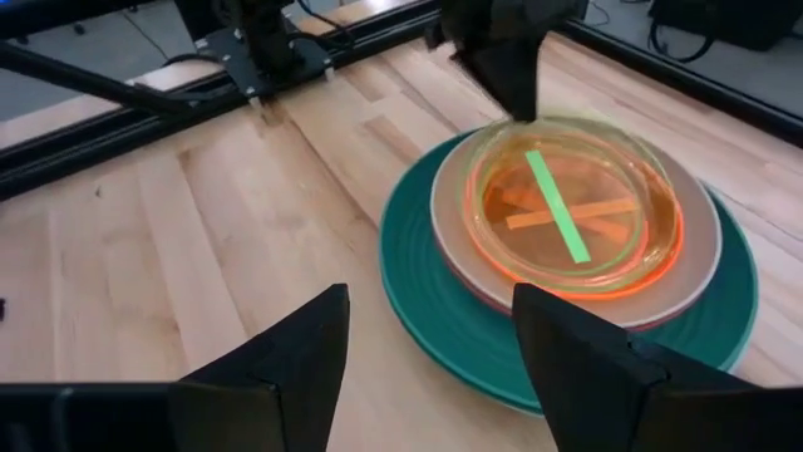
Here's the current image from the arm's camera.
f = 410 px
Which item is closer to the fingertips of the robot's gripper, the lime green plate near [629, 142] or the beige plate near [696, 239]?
the beige plate
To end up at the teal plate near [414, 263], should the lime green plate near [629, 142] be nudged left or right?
left
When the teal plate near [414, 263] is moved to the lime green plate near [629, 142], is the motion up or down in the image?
up
